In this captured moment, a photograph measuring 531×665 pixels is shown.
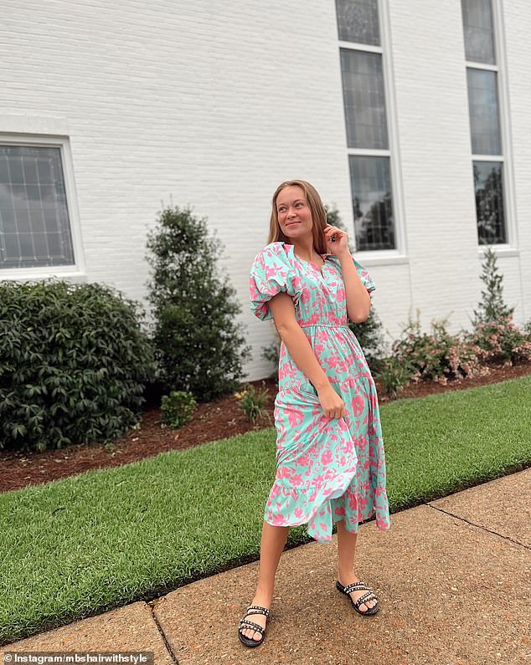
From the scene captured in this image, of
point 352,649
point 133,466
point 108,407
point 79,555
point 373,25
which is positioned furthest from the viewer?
point 373,25

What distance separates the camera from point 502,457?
3.86m

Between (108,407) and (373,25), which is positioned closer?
(108,407)

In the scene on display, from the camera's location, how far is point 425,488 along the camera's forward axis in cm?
343

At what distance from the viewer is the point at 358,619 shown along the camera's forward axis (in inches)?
88.5

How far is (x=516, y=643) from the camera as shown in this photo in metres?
2.04

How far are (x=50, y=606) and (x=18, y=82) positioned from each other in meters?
5.78

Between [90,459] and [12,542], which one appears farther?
[90,459]

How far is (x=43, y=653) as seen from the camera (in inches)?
84.4

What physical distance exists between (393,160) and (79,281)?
5.40m

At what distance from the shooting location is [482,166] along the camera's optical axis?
32.2ft

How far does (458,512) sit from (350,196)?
6.03 m

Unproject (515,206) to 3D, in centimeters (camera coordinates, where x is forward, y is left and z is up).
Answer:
(1001, -469, 237)

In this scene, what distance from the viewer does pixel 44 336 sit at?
488 centimetres

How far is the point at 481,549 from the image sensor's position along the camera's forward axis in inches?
108

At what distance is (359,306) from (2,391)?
12.2ft

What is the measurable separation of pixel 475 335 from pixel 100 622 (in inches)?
272

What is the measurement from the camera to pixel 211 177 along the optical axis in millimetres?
7168

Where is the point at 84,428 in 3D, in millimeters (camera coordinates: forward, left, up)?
(5023, 1708, -907)

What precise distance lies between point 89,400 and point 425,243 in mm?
6239

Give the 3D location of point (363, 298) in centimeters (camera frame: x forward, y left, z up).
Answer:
(227, -42, 15)

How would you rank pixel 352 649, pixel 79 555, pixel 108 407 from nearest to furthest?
pixel 352 649 → pixel 79 555 → pixel 108 407
